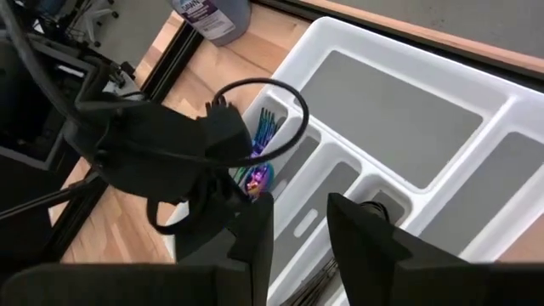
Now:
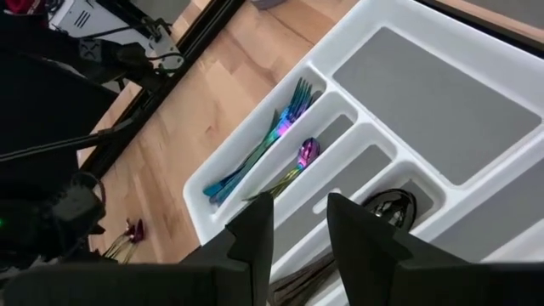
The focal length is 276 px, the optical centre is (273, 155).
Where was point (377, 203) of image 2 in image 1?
hidden
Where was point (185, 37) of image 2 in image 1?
[149, 81]
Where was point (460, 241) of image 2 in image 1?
[434, 243]
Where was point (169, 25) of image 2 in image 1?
[132, 70]
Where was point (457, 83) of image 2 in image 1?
[406, 94]
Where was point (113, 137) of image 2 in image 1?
[87, 188]
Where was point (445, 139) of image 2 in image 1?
[405, 147]
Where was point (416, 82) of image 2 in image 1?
[370, 98]
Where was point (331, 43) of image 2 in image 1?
[287, 72]
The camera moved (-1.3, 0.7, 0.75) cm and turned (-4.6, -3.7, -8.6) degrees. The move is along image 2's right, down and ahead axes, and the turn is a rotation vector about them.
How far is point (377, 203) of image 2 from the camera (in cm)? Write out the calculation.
Same point in image 1: hidden, so can't triangulate
Depth by eye: about 27.3 cm
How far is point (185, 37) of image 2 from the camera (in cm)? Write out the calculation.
Same point in image 1: (149, 81)
Lens distortion: small
With the camera's turn undone = (149, 81) rotated by (4.6, 3.7, 8.6) degrees = (181, 42)
Parallax in y = 42 - 37 = 5 px, too small to triangulate
Depth by eye: about 59.9 cm
